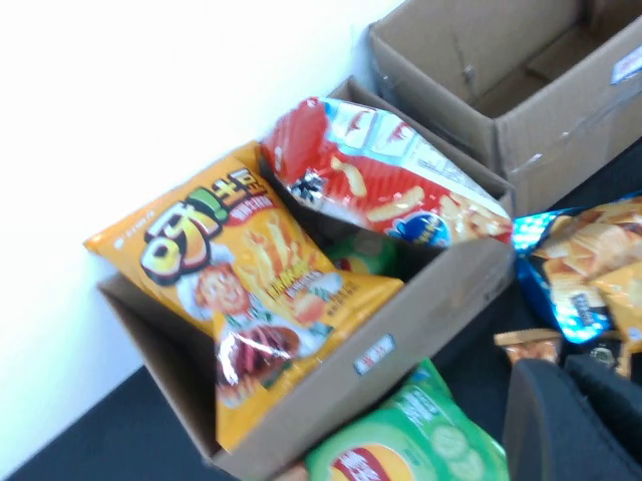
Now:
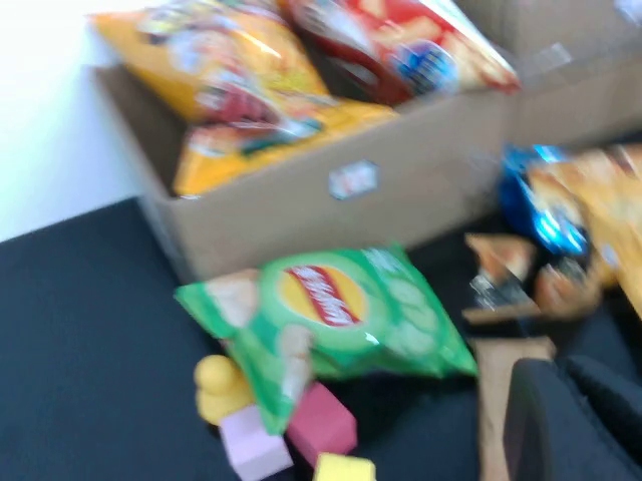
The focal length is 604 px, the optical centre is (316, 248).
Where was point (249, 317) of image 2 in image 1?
out of view
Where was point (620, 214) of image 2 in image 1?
[639, 302]
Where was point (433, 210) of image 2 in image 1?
[454, 320]
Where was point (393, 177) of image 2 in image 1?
[410, 329]
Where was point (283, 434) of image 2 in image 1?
out of view
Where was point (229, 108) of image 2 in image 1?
[241, 356]
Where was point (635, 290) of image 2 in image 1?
out of view
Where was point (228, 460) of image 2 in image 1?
out of view
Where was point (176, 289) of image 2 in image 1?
hidden
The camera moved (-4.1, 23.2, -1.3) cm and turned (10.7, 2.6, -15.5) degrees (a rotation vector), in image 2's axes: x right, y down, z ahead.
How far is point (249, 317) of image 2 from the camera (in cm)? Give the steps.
Same point in image 1: out of view, so can't triangulate
Depth by eye ≈ 42.8 cm
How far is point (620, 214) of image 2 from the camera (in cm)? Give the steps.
Same point in image 1: (639, 302)
Lens distortion: small
Corrected for the turn = (639, 302) rotated by (-10.7, -2.6, 15.5) degrees = (577, 500)
Shift in y = 500 - 214 = 286 px
Pixels from centre = 500 - 248 = 252 px
Depth = (focal length * move down - pixels from centre * move ahead) / shift = (604 * 23.2 - 252 * (-1.3)) / 286 = (14012.8 - (-327.6)) / 286 = 14340.4 / 286 = 50.1 cm
